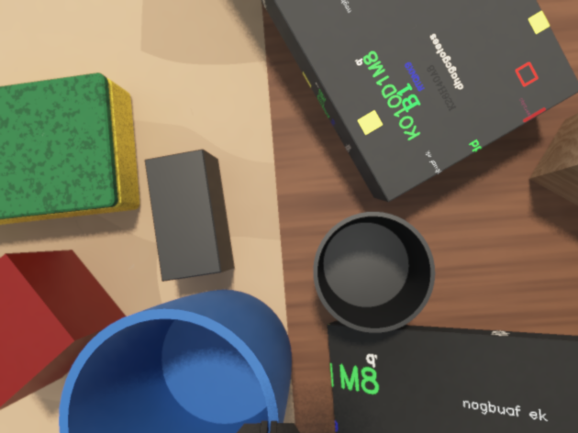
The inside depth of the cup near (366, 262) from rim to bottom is 45 mm.
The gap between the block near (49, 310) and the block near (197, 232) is 39 mm.
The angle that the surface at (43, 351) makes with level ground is 0 deg.
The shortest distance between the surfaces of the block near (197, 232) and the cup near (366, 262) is 46 mm.
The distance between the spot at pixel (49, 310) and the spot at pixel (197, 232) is 74 mm.
